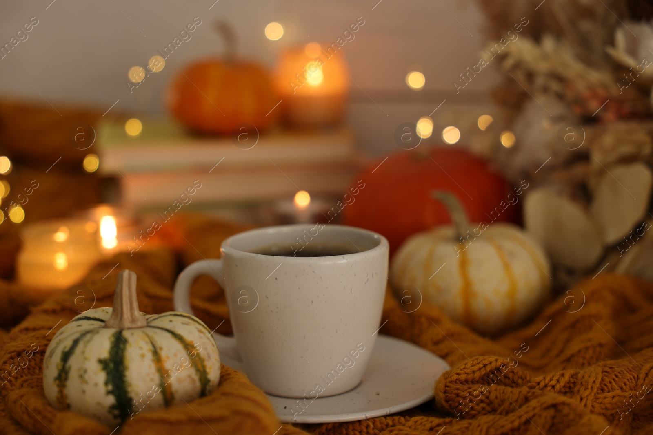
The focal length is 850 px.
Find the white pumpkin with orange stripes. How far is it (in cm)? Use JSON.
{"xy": [129, 359], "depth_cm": 38.6}
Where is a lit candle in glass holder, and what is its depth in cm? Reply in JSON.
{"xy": [57, 253], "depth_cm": 58.9}
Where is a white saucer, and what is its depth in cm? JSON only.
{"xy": [377, 388], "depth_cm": 46.3}
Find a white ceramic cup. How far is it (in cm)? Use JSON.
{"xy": [298, 306], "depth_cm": 44.1}
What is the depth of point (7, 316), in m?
0.54
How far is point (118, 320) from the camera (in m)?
0.40
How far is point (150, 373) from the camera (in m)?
0.39
